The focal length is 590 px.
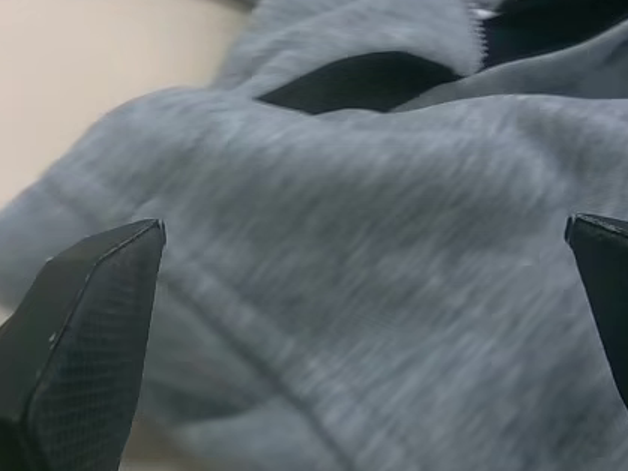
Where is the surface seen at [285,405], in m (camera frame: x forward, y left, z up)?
(0.115, 0.006, -0.032)

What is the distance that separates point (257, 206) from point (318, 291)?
2.1 centimetres

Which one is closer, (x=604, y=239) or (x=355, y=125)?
(x=604, y=239)

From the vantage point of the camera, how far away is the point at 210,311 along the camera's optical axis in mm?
119

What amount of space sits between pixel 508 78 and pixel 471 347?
90 millimetres

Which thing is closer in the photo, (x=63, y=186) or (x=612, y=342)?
(x=612, y=342)

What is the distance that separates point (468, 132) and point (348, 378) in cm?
5.3

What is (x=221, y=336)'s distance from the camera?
0.391 ft

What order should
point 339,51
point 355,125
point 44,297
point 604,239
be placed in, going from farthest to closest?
1. point 339,51
2. point 355,125
3. point 604,239
4. point 44,297

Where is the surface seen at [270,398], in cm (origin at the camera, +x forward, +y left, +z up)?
(11.7, 0.9, -3.2)

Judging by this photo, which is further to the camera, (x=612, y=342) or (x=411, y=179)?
(x=411, y=179)

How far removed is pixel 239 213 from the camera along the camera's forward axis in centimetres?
11.8

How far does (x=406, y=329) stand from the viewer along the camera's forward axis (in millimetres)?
114

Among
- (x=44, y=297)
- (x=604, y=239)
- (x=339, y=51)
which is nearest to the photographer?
(x=44, y=297)

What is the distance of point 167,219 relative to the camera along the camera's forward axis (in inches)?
4.73

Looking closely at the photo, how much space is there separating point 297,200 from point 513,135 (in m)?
0.04

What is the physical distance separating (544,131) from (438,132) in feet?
0.07

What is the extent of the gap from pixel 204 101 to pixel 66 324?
7.2 centimetres

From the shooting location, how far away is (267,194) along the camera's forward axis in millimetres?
116

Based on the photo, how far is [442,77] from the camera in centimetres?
17.1

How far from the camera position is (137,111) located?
126 mm

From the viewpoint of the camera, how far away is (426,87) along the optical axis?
173mm

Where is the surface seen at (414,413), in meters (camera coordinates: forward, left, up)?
(0.105, -0.017, -0.031)
